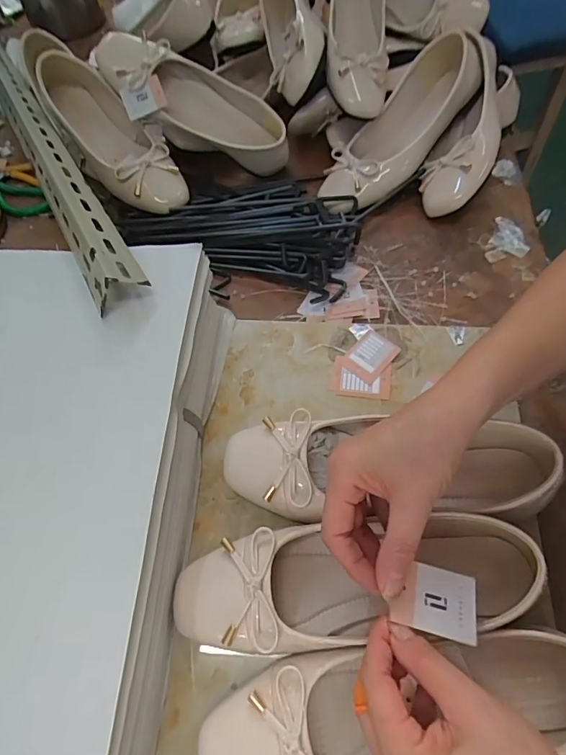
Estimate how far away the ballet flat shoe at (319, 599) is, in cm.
31.4
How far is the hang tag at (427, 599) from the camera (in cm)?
27.2
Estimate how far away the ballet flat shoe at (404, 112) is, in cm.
55.1
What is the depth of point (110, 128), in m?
0.52
